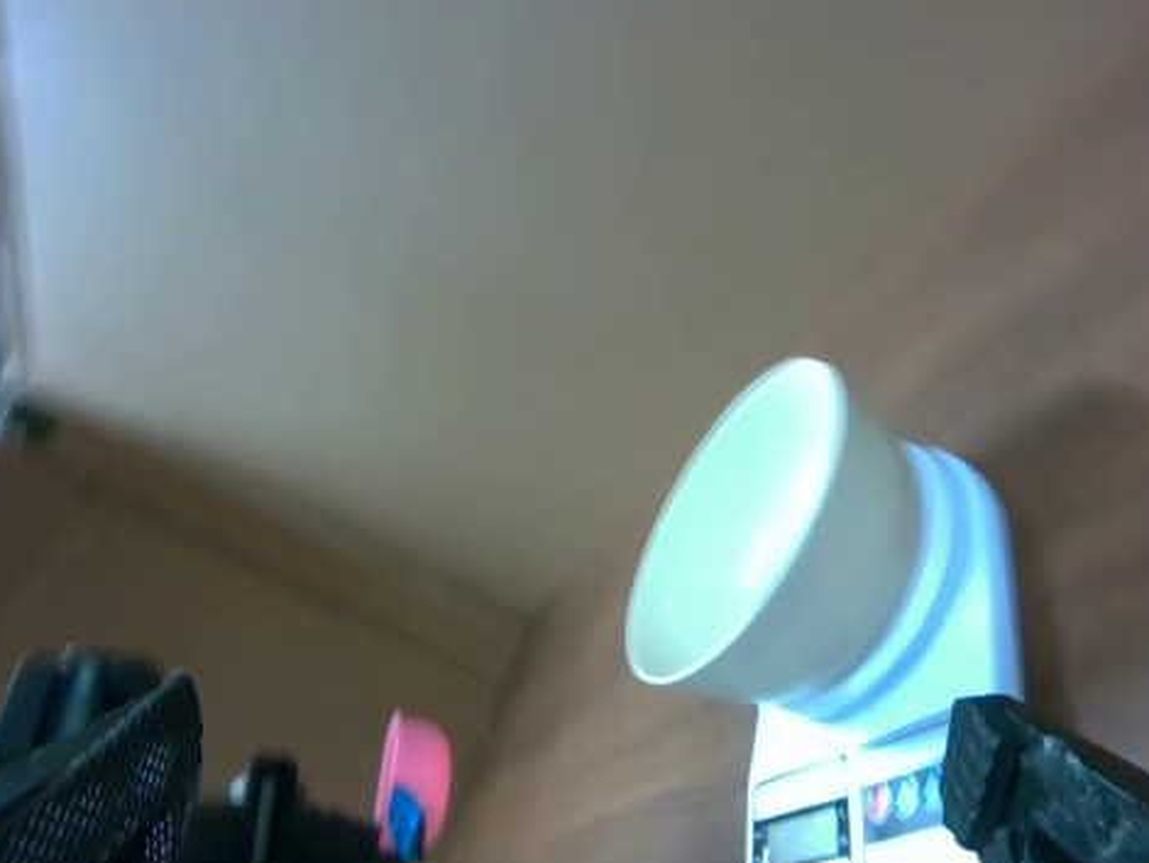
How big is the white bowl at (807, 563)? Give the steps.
Real size ~ 13.2 cm
Opposite edges: (711, 695), (855, 406)
Size in pixels = sqrt((855 - 711)**2 + (695 - 406)**2) = 323 px
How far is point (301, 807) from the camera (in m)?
0.415
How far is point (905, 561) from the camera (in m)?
0.314
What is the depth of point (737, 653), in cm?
30.5
